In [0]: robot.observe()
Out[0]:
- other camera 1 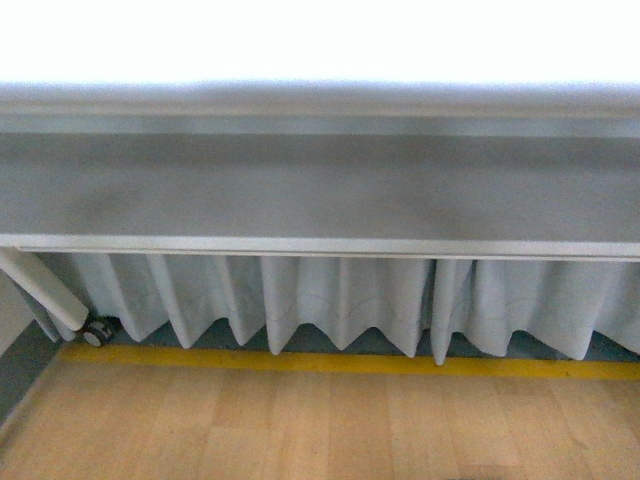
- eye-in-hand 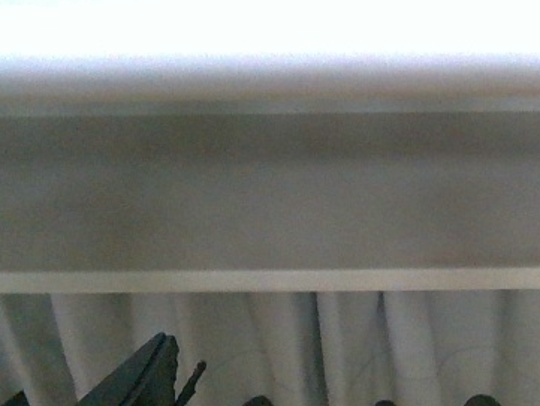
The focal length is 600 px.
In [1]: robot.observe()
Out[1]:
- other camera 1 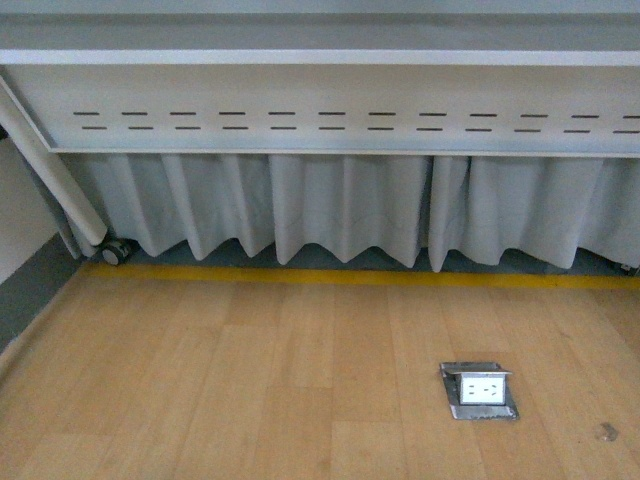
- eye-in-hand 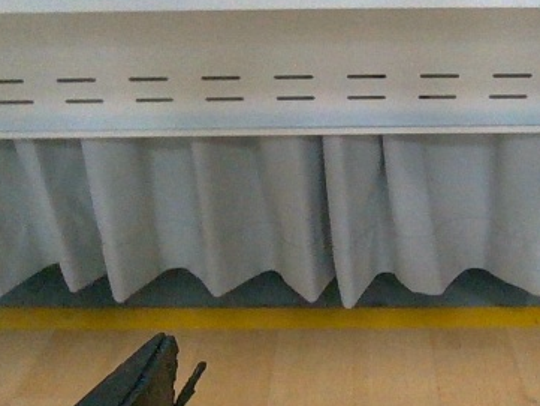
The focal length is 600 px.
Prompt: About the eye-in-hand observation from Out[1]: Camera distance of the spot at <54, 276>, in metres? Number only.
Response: 1.111

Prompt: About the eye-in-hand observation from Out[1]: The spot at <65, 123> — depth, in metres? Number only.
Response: 0.816

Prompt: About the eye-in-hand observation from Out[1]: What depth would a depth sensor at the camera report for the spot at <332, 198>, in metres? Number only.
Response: 0.833

